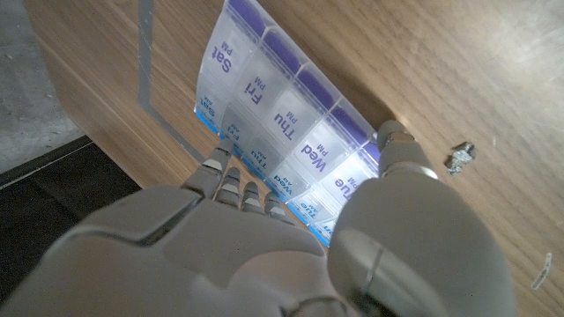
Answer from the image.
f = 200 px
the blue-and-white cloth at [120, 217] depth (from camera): Blue-and-white cloth not found.
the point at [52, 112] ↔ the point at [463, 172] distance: 65.5 cm.
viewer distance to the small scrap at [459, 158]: 12.4 cm.
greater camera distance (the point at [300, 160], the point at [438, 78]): The point at [300, 160].
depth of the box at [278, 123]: 14.7 cm.
